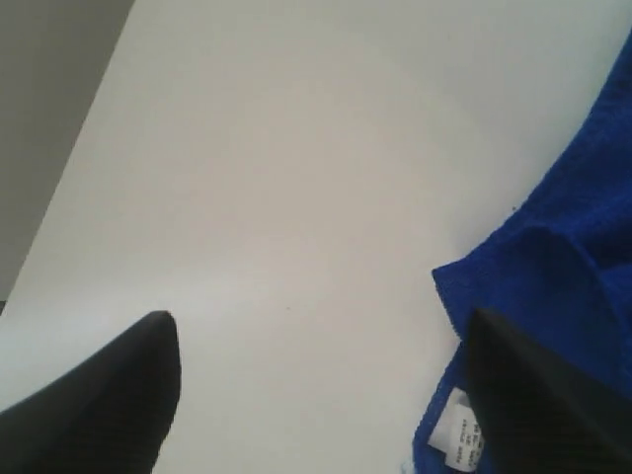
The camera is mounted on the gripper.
- Looking at this photo, what's the depth of the point at <508, 270>?
- 18.2 cm
- Distance of the point at <111, 400> from the lens?
- 8.5 cm
- What depth does the camera see the point at <96, 150> at?
- 31.8 cm
- From the camera, how far is the point at <431, 285>?
- 20.5 cm
- Which sits in front relative to the camera, the point at <510, 33> or the point at <26, 63>?
- the point at <510, 33>
- Estimate the camera's range to the point at <132, 393>.
- 9.3 cm
